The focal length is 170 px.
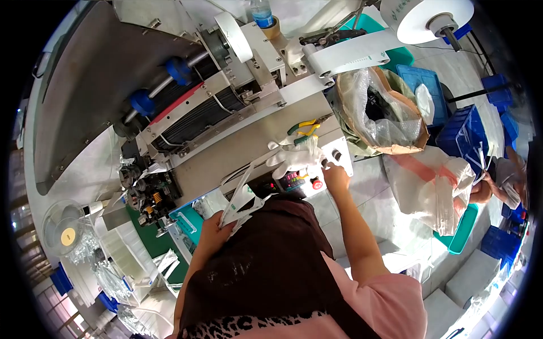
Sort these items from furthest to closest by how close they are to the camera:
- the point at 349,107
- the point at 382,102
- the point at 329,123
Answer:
1. the point at 382,102
2. the point at 349,107
3. the point at 329,123

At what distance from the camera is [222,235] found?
331 millimetres

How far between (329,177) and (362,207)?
30.19 inches

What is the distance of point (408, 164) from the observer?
0.81m

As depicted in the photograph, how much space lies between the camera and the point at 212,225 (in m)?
0.33

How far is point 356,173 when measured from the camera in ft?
3.54

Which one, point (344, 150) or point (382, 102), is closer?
point (344, 150)

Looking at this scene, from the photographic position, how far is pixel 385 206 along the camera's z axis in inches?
42.30

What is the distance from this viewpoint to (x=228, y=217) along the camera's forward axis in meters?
0.34

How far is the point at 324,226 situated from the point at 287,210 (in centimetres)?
80.8

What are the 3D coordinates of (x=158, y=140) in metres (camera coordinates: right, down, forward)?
(-0.305, -0.106, 0.370)

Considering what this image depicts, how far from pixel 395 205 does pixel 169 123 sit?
1397mm

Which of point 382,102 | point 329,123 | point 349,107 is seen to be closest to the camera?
point 329,123

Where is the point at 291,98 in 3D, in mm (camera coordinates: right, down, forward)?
(48, -242, 470)

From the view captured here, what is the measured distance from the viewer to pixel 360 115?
0.54m

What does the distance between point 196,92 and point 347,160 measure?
488mm

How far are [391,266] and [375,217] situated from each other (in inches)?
14.68

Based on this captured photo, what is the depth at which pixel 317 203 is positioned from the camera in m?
1.10

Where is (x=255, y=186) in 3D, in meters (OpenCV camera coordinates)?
(-0.064, 0.020, 0.573)

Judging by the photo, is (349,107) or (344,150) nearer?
(344,150)

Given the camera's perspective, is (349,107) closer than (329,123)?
No

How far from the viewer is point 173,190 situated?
56.7 centimetres

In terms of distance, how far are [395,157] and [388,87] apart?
54.3 centimetres
